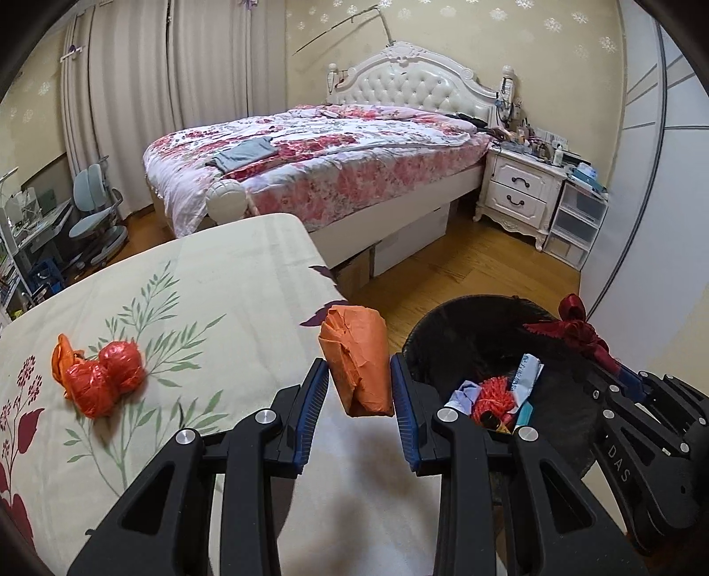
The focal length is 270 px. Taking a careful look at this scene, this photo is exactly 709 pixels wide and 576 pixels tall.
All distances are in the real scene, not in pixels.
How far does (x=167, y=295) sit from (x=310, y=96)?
3349 mm

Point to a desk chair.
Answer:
(93, 213)

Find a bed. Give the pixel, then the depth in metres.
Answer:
[321, 160], 0.685 metres

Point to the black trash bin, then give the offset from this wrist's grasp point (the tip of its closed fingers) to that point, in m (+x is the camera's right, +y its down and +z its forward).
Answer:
(465, 328), offset (0.151, 0.007, 0.221)

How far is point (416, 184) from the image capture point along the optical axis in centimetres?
103.7

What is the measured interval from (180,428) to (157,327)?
112 millimetres

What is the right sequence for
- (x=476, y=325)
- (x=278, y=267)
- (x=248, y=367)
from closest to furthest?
(x=248, y=367) < (x=278, y=267) < (x=476, y=325)

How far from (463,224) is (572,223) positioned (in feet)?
2.54

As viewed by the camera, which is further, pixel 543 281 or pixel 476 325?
pixel 543 281

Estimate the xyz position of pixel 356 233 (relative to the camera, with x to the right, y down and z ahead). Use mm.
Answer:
(1, -223, 928)

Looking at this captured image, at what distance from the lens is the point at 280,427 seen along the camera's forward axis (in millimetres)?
72

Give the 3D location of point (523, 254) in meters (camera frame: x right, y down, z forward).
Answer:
(1.050, -0.272, 1.459)

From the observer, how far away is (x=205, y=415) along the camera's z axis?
0.15 m

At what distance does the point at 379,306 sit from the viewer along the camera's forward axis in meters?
1.13

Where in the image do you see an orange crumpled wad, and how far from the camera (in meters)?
[355, 346], 0.112 meters

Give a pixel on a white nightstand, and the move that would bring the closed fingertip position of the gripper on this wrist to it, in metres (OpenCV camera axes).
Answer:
[519,191], offset (1.019, -0.704, 1.258)

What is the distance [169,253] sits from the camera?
29.9cm

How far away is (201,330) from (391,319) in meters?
0.91

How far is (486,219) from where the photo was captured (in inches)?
69.31

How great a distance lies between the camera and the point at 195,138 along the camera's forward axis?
1.39 meters

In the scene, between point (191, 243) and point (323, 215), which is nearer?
point (191, 243)

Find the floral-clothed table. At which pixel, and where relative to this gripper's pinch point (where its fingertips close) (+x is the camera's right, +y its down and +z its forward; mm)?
(200, 275), offset (-171, -60, 133)

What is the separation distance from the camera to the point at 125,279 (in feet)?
0.86
